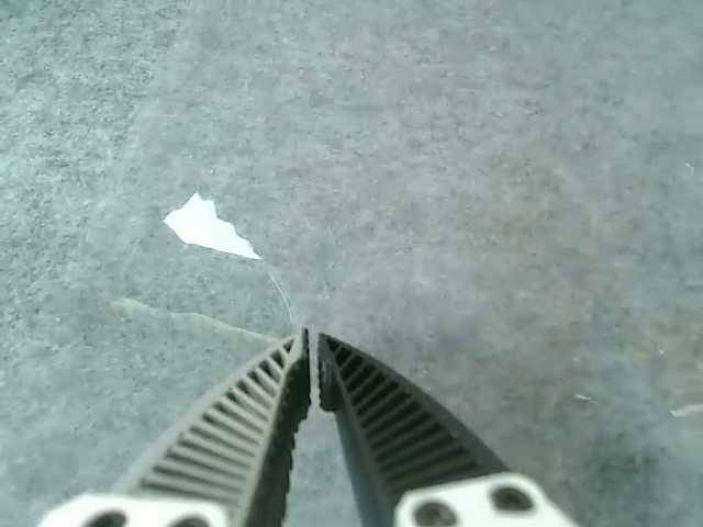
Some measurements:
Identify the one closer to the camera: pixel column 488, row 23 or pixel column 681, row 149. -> pixel column 681, row 149
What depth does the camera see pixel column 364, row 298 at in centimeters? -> 19.1
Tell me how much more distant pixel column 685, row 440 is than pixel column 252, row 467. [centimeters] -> 8.2
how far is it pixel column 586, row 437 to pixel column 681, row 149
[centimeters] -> 12.9
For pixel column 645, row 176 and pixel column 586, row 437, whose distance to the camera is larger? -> pixel column 645, row 176
